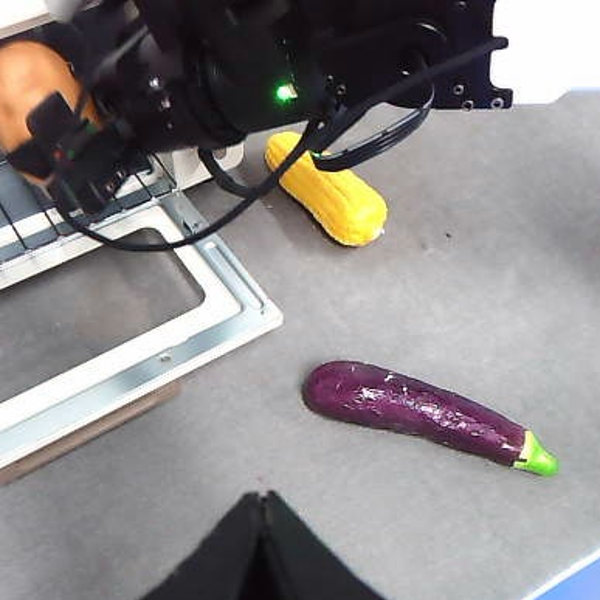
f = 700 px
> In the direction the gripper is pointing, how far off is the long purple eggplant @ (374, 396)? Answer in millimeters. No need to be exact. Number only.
324
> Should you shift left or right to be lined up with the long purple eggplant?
right
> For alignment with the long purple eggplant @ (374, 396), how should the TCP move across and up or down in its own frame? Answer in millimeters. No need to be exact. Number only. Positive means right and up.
(75, -105)
